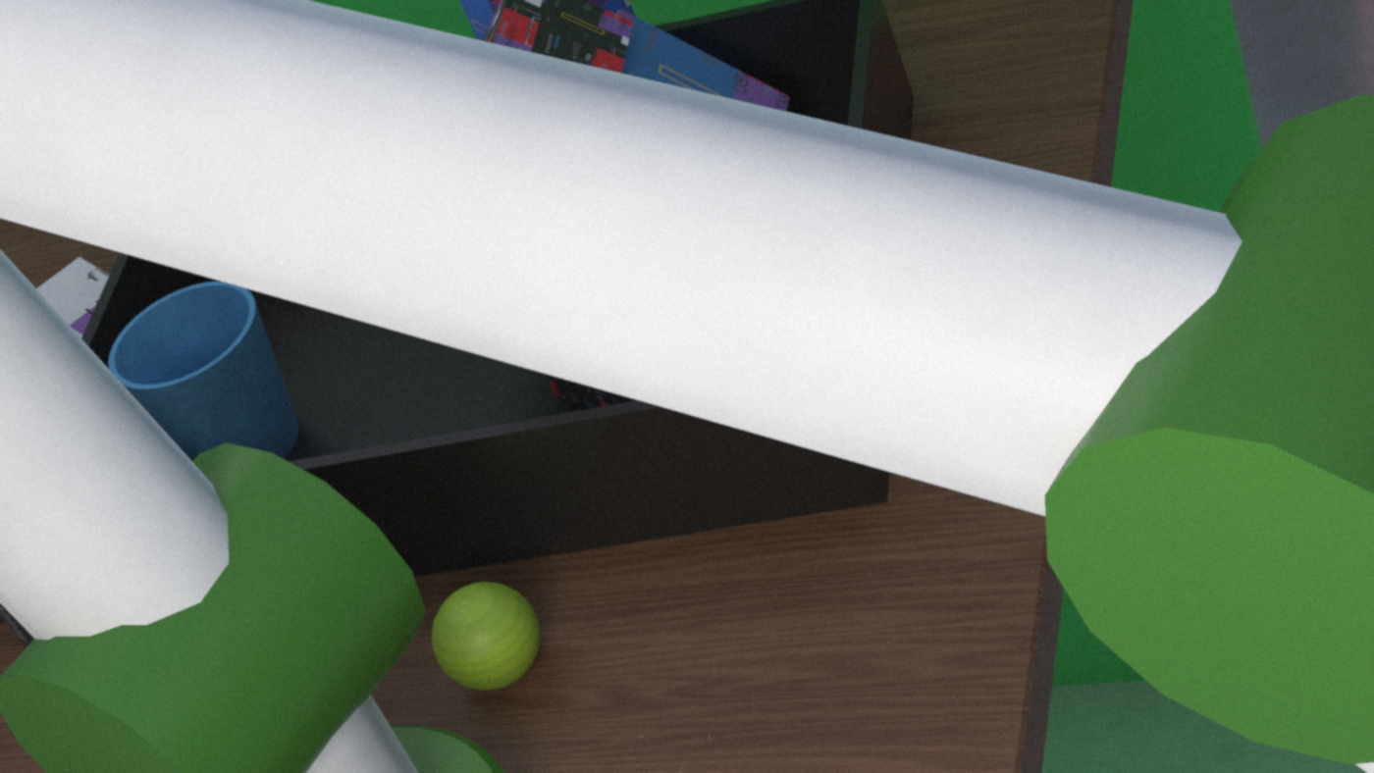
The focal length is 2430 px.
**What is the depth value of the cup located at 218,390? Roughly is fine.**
1156 mm

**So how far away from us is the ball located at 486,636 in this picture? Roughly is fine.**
1008 mm

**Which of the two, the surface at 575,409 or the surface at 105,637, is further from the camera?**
the surface at 575,409

